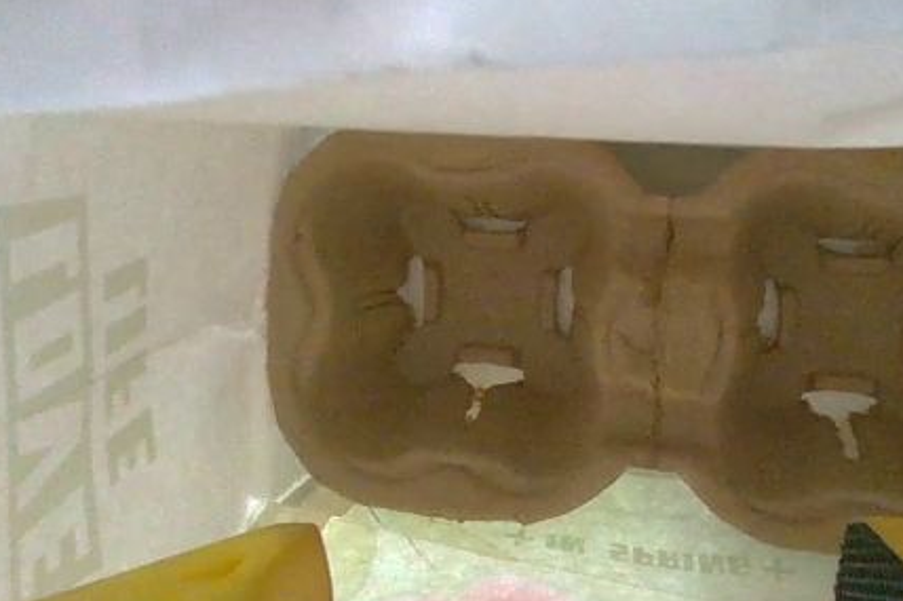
> How far past the fingertips, in the pointing direction, is the cup carrier at [688, 327] in cm? Roughly is fine. Format: JSON
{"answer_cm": 11}
> Left or right: where is the cup carrier at [688, 327] relative to the jaws? Format: JSON
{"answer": "right"}
> Determine if the paper bag at [55, 359] is positioned left of the end effector. Format: JSON
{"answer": true}
> How far does the camera sit from the paper bag at [55, 359] in cm? Roughly is fine. Format: JSON
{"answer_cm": 15}
